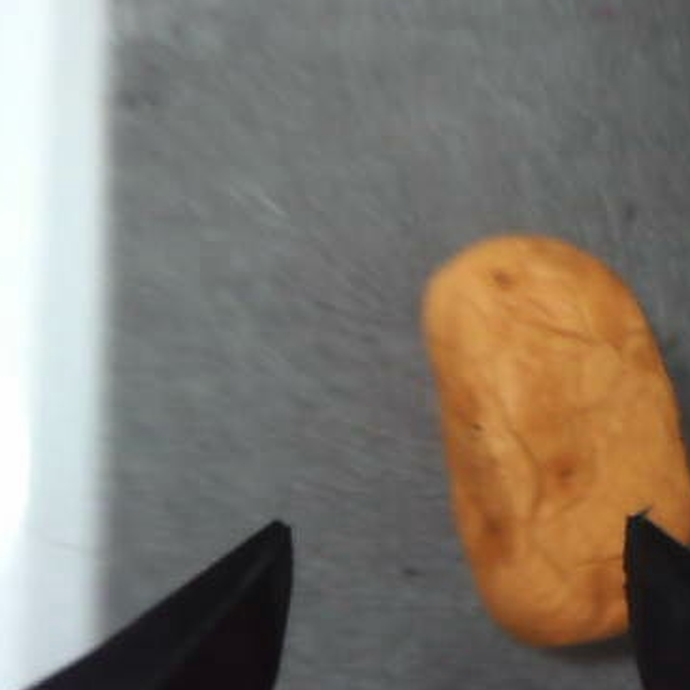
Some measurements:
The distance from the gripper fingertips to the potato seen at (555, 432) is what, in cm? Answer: 5.2
